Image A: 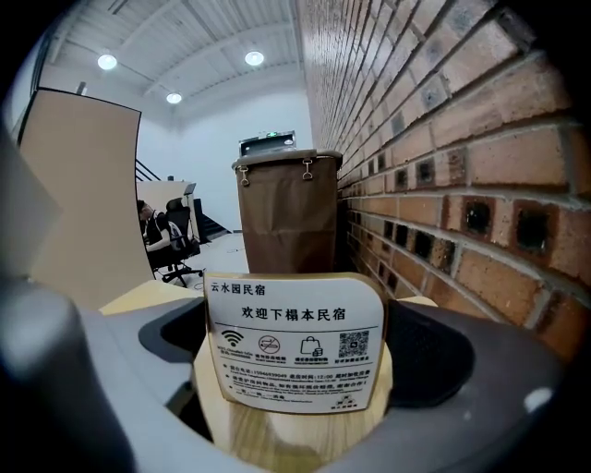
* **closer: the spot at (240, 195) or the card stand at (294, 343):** the card stand at (294, 343)
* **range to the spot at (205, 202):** 14.8 feet
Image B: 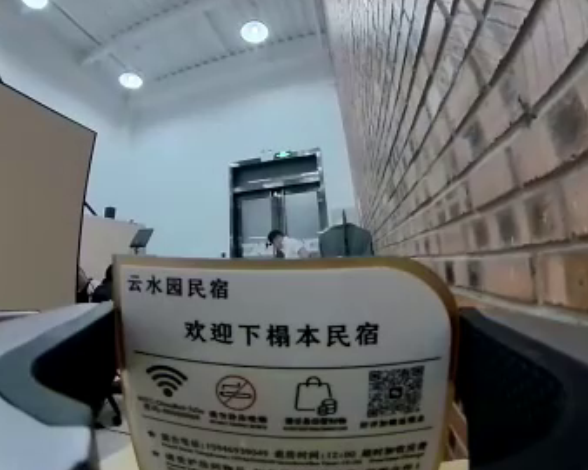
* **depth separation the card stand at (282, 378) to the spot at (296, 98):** 16.0 feet
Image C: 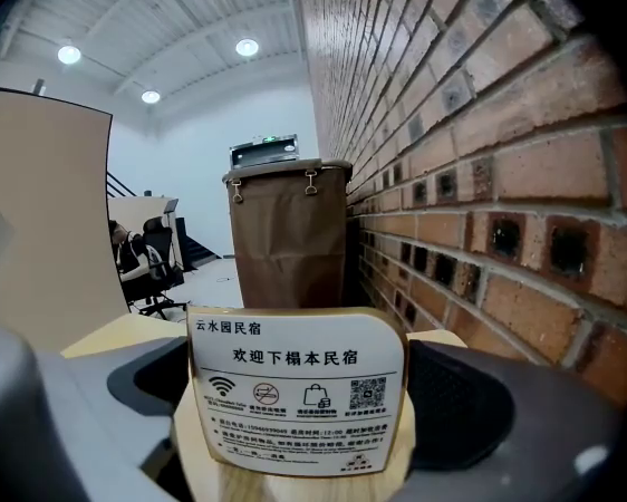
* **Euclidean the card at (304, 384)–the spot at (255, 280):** 1.8 feet
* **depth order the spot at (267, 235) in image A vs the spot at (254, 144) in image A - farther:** the spot at (254, 144) in image A
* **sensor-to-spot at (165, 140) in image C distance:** 12.0 feet
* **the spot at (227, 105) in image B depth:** 17.1 feet
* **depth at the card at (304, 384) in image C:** 0.2 feet
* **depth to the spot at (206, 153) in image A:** 13.5 feet
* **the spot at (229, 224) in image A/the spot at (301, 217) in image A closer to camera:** the spot at (301, 217) in image A
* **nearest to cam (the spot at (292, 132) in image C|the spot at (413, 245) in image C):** the spot at (413, 245) in image C
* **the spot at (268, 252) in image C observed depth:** 1.7 feet
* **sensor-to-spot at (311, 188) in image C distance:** 1.6 feet
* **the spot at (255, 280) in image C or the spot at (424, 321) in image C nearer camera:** the spot at (424, 321) in image C
